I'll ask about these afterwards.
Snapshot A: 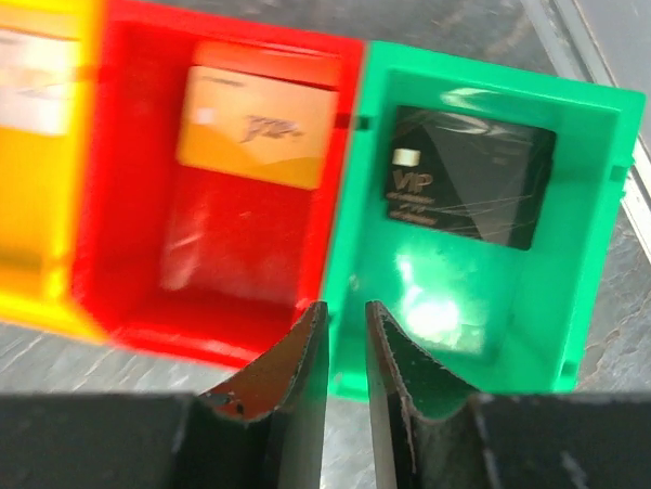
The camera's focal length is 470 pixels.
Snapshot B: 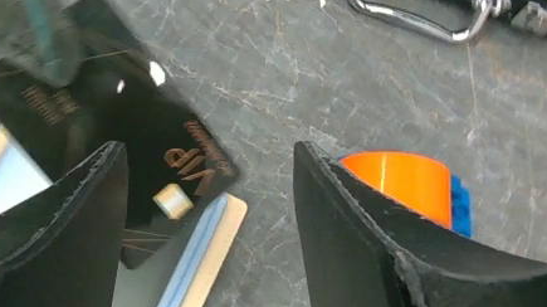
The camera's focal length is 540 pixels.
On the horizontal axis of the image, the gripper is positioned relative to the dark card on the right.
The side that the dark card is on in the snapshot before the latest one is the right.
